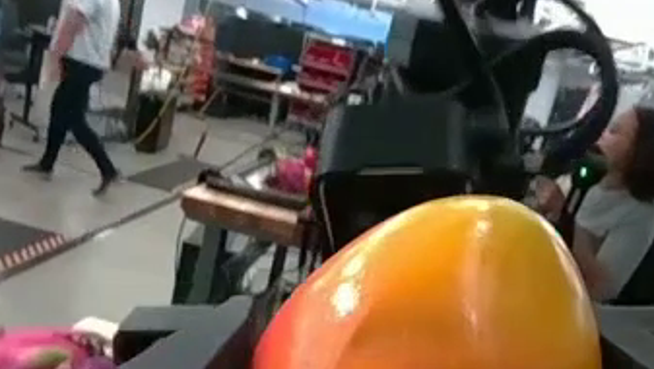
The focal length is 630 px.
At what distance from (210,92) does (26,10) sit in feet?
5.36

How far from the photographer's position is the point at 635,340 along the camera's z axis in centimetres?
8.3

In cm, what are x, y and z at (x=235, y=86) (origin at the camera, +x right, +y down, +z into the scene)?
(-80.7, -86.9, 572.9)

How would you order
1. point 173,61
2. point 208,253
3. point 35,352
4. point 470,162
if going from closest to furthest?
point 470,162 → point 35,352 → point 208,253 → point 173,61

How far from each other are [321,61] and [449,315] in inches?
220.49

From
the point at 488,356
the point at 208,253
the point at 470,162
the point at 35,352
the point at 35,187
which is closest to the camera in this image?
the point at 488,356

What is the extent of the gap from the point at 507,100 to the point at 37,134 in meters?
5.90

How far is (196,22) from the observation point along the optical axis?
18.275 ft

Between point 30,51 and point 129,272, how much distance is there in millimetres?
3038

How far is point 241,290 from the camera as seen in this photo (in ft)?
7.59

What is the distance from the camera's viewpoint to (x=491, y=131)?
9.10 inches

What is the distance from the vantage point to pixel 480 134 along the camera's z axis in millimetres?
227

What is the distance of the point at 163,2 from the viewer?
5.63 meters

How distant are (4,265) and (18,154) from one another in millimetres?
2256

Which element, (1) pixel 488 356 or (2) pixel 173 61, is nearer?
(1) pixel 488 356

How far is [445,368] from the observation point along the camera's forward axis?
0.07 m

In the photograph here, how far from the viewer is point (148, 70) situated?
569.7 centimetres

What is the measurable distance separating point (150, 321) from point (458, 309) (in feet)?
0.17

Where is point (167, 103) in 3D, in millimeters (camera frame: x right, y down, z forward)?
(-1402, -707, 5693)

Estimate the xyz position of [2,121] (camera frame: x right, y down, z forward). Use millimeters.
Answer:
(-2518, -485, 5029)

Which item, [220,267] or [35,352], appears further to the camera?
[220,267]

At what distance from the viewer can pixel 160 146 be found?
19.095 feet
